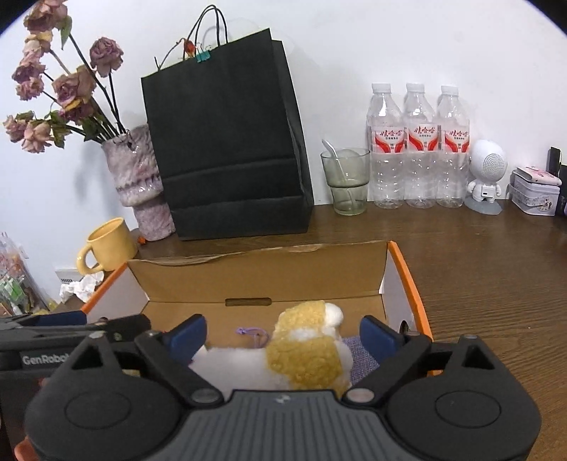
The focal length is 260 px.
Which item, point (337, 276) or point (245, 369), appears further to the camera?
point (337, 276)

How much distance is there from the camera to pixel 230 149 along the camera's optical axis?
1.275ft

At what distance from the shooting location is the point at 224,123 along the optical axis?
1.201 ft

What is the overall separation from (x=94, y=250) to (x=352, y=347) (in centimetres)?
49.6

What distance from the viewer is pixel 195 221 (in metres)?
0.472

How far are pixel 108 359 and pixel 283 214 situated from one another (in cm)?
38.3

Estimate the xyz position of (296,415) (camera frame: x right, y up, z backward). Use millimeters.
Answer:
(2, -34, -49)

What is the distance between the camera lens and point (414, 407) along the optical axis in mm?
47

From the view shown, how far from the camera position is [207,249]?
46.0 cm

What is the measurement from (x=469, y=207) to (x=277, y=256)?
404 millimetres

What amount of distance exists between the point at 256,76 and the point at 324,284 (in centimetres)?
30.0

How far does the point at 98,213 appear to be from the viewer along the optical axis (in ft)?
2.255

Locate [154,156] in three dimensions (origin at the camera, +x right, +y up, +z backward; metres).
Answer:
(-0.260, 0.197, -0.455)

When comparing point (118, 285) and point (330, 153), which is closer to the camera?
point (118, 285)

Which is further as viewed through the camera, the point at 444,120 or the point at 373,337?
the point at 444,120

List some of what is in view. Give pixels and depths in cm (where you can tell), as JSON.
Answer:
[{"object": "dark wooden counter", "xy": [496, 270], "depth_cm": 27.3}, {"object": "purple pouch", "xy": [358, 358]}]

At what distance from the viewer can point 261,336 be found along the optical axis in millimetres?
268

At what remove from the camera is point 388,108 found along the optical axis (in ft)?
1.213
